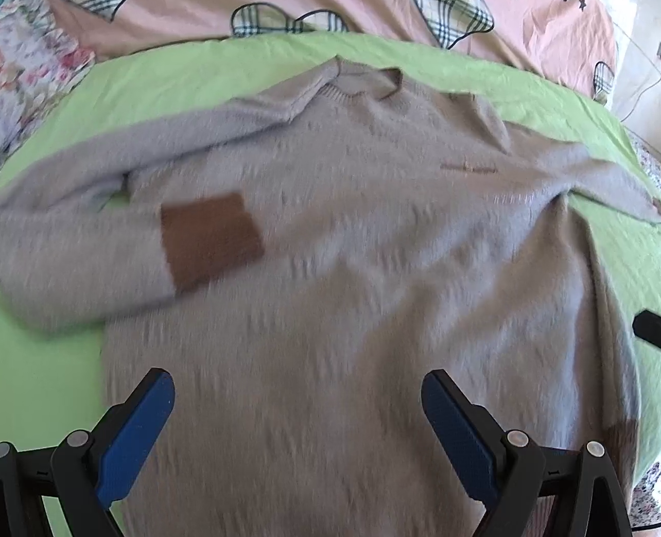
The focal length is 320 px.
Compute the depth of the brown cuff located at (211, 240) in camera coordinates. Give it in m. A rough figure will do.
about 0.19 metres

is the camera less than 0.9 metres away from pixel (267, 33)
yes

